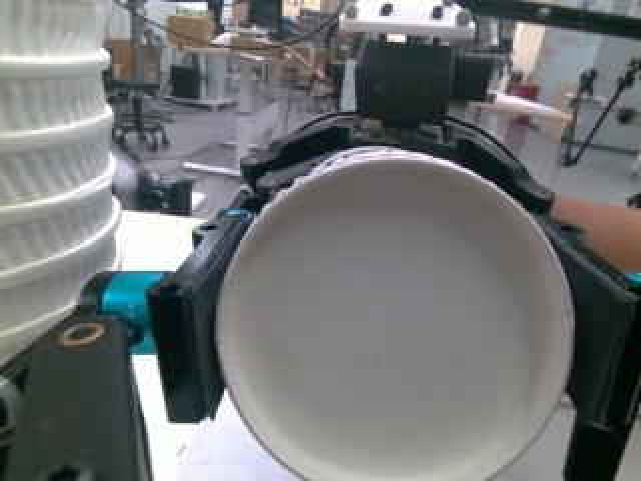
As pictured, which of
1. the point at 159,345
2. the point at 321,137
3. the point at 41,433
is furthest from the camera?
the point at 321,137

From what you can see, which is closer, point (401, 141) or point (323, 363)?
point (323, 363)

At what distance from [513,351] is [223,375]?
0.190 feet

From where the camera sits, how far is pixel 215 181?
2.86 metres

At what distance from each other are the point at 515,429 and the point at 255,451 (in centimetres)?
22.2

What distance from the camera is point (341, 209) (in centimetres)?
8.7

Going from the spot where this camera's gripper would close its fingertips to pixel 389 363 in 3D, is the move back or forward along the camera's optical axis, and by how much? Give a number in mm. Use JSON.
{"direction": "back", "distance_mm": 25}

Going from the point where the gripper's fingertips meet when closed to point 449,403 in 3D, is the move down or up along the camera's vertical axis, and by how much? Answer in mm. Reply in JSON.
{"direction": "down", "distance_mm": 26}

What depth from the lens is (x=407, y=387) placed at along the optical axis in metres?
0.09

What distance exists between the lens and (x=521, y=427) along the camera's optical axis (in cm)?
8.5

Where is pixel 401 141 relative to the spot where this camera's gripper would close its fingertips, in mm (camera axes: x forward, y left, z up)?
(75, -19, 51)

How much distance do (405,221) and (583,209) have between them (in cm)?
29.2

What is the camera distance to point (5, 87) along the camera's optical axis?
0.09 meters

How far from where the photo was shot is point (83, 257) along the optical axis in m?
0.12

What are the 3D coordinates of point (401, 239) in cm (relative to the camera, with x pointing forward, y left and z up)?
(8.6, -1.6, 0.0)

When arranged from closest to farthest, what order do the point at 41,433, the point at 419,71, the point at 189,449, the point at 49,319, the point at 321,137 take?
1. the point at 41,433
2. the point at 49,319
3. the point at 419,71
4. the point at 321,137
5. the point at 189,449

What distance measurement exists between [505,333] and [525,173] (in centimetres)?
12.1

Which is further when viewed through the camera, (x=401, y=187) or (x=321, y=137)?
(x=321, y=137)

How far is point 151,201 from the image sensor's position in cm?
204.0

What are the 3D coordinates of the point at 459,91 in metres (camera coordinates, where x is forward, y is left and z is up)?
(0.189, -0.062, 0.066)

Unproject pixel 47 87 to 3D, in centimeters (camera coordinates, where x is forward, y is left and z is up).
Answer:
(9.7, 5.9, 3.3)

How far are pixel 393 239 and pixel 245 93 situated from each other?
10.227ft

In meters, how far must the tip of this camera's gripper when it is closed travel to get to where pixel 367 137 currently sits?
0.10

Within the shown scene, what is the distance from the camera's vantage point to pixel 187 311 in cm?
7.5

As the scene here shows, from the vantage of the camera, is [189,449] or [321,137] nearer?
[321,137]

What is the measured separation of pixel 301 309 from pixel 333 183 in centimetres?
2.6

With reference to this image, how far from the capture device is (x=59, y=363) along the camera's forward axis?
0.06 metres
